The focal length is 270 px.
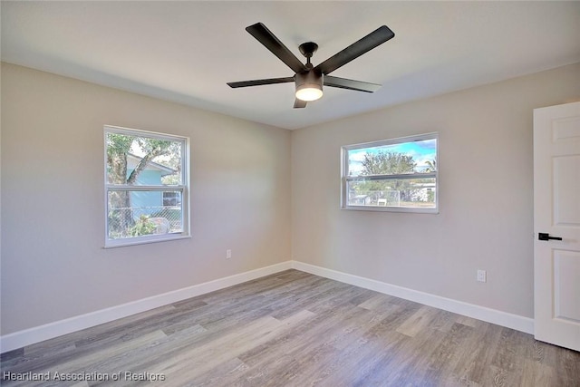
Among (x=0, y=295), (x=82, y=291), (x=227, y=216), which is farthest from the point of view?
(x=227, y=216)

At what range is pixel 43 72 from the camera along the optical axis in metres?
2.44

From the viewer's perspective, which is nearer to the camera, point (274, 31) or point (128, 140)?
point (274, 31)

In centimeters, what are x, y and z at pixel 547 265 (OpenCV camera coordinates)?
(225, 62, 233)

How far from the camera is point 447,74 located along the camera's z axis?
2549mm

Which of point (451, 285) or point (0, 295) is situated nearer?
point (0, 295)

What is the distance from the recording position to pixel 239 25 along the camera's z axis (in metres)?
1.81

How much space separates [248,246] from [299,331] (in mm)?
1781

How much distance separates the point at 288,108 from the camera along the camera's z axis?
3.53 m

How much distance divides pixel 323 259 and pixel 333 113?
7.40ft

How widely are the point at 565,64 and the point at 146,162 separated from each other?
169 inches

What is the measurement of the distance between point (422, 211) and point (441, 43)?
1.86 metres

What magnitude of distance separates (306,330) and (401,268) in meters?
1.53

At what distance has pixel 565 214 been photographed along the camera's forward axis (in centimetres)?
226

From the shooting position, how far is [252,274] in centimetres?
412

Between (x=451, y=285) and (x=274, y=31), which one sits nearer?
(x=274, y=31)

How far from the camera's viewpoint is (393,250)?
11.4 feet

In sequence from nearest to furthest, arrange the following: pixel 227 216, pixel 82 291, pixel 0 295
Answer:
pixel 0 295, pixel 82 291, pixel 227 216

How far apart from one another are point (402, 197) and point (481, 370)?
191 cm

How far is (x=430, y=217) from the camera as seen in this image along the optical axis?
3.17 metres

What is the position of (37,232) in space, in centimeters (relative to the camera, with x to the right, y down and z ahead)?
(-229, 35, 242)

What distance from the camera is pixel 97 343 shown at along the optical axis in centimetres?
238

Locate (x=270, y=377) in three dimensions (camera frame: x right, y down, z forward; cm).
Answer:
(-14, 134, 194)
